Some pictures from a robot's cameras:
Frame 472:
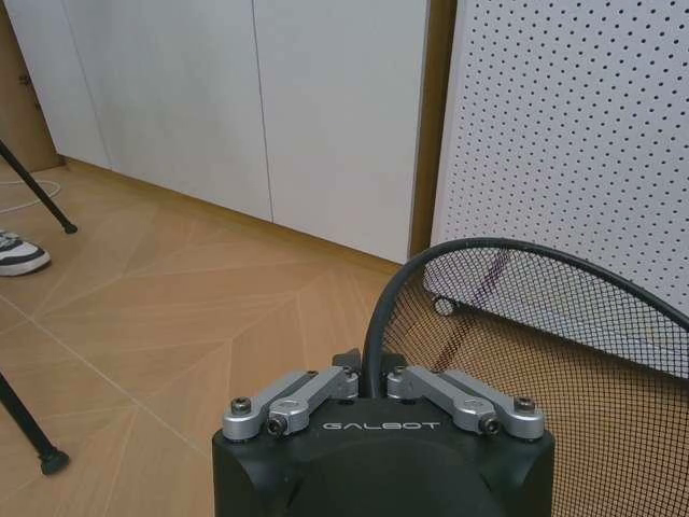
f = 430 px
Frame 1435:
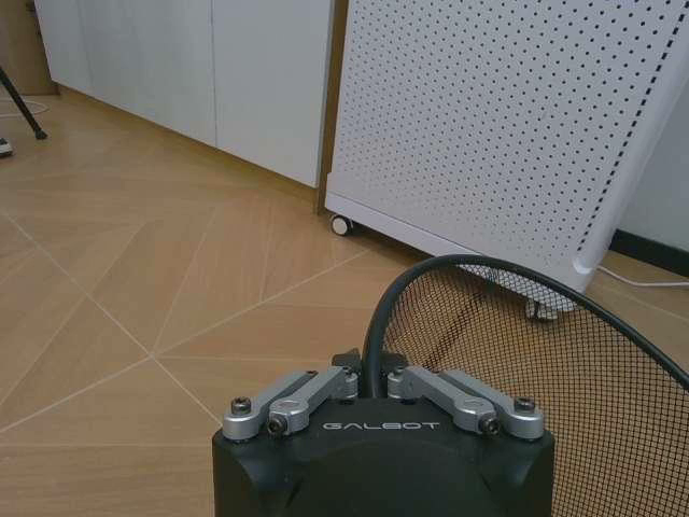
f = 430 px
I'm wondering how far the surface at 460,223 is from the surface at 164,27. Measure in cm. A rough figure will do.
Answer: 105 centimetres or so.
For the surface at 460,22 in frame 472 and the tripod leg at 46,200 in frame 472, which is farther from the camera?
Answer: I'd go with the tripod leg at 46,200 in frame 472.
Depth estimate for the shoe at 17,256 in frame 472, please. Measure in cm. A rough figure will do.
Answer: It's 104 centimetres away.
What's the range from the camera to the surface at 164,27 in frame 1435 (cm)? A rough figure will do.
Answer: Around 121 centimetres.
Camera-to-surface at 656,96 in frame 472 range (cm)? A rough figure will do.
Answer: It's 54 centimetres away.
